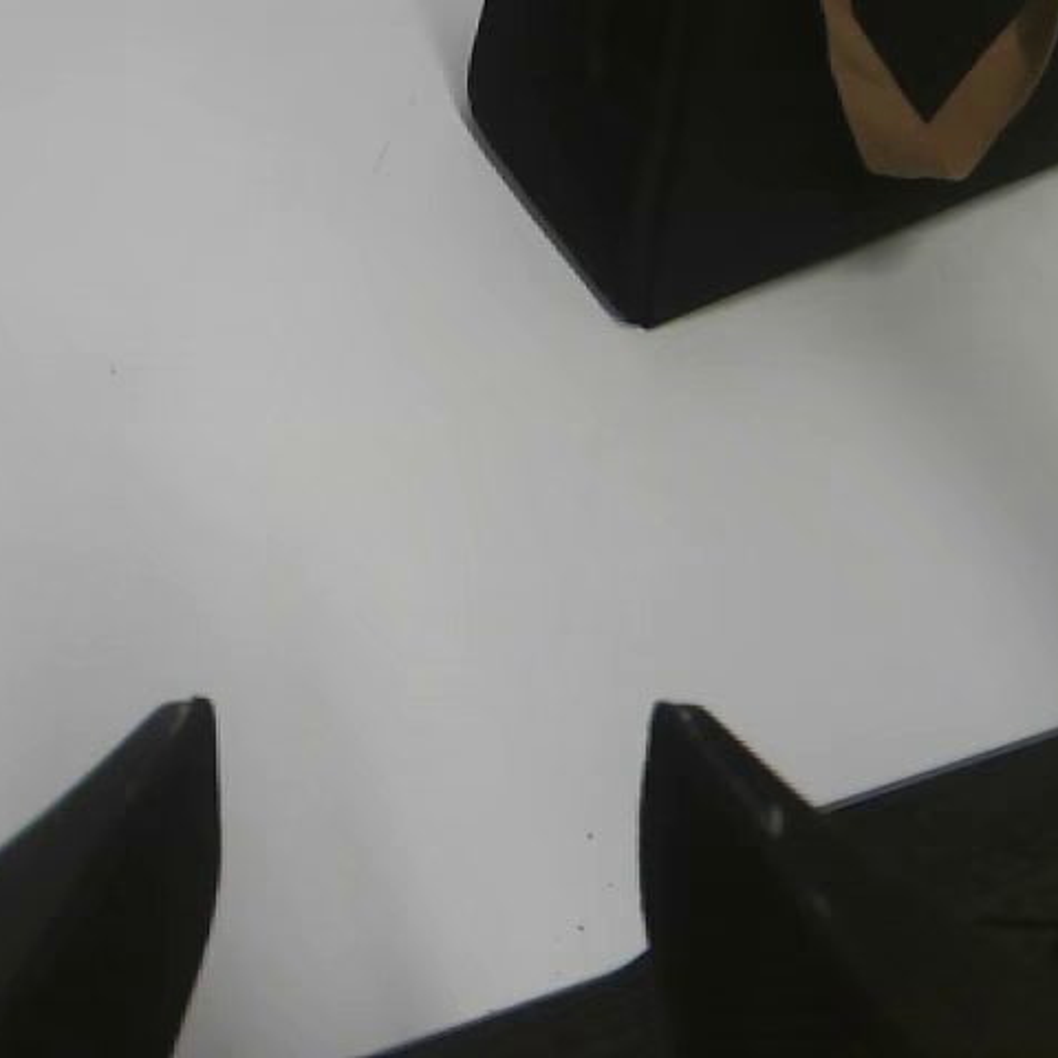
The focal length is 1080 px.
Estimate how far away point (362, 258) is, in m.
0.452
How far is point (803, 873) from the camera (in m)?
0.084
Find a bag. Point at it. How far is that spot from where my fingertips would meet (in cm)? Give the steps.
Where the fingertips would meet: at (432, 812), depth ~ 12.0 cm
Bag: at (704, 148), depth ~ 37.1 cm
Ahead = object depth - fingertip depth = 37.1 - 12.0 = 25.1 cm
Right of the fingertips ~ 9.8 cm
Down from the fingertips ~ -15.2 cm
Distance = sqrt(ahead**2 + right**2 + down**2) = sqrt(25.1**2 + 9.8**2 + (-15.2)**2) = 30.9 cm
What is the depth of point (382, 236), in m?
0.458
